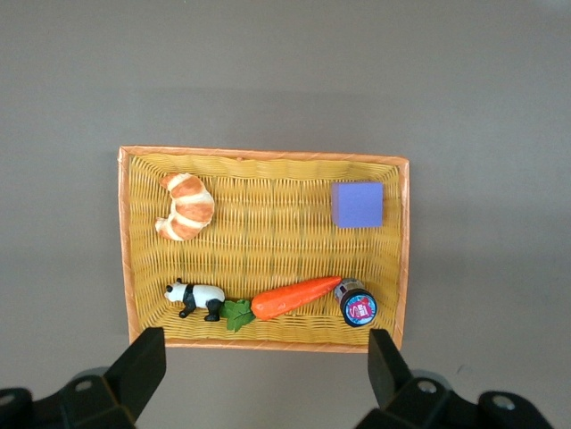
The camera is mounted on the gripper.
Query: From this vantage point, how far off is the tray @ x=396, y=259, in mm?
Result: ~494 mm
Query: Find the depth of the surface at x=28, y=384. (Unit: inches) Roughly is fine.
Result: ~22 in
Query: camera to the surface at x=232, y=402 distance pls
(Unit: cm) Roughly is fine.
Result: ~58 cm
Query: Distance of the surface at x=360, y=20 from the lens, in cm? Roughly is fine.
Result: ~51 cm
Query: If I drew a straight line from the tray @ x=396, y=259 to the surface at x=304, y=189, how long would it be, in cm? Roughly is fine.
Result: ~17 cm
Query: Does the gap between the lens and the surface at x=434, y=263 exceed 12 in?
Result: yep
